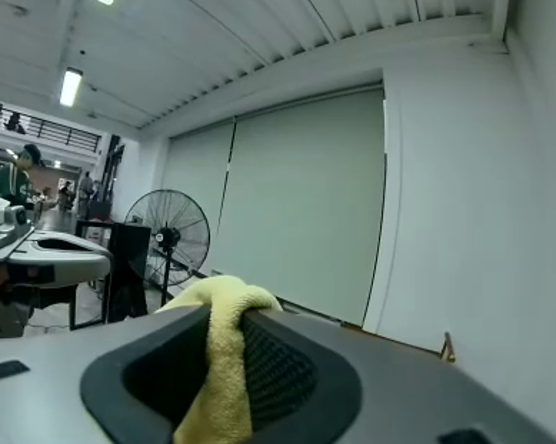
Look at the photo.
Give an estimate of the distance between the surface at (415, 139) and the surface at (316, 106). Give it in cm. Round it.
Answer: My estimate is 106 cm.
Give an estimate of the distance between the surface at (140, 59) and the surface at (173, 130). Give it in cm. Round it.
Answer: My estimate is 160 cm.
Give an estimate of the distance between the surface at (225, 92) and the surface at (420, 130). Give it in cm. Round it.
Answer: My estimate is 224 cm.
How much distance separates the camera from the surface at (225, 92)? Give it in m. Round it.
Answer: About 2.40 m.
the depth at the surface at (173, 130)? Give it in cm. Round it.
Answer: Estimated at 331 cm.
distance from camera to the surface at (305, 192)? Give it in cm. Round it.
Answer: 203 cm from the camera.
